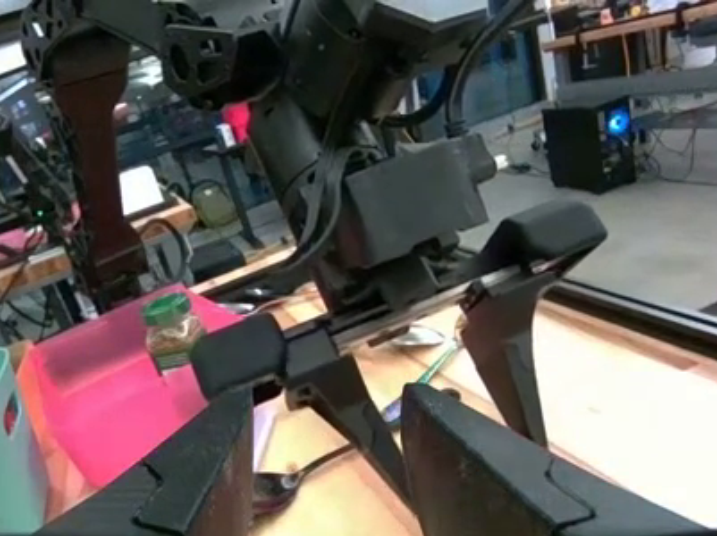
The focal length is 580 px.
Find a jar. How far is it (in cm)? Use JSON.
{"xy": [176, 329], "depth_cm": 52.5}
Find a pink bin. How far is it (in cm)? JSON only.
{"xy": [77, 358], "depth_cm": 67.5}
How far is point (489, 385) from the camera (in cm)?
26.9
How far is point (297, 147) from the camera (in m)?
0.263
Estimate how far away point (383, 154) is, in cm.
25.9
